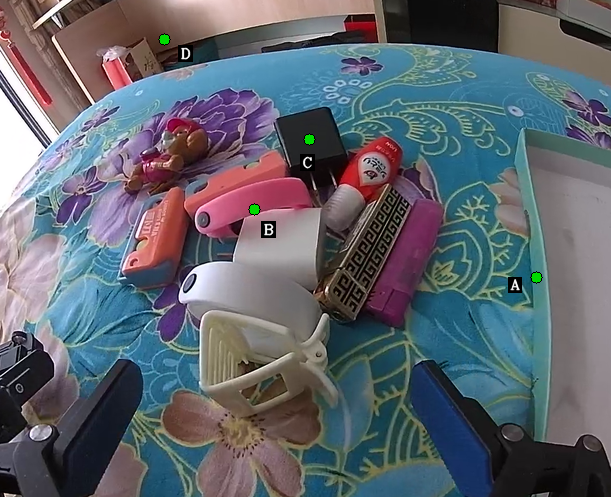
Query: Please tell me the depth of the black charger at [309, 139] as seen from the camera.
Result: Approximately 21 cm
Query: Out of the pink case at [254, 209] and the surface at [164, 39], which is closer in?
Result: The pink case at [254, 209]
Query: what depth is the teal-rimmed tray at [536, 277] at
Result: Approximately 13 cm
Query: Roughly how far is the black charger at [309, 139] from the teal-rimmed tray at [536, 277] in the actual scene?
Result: Approximately 16 cm
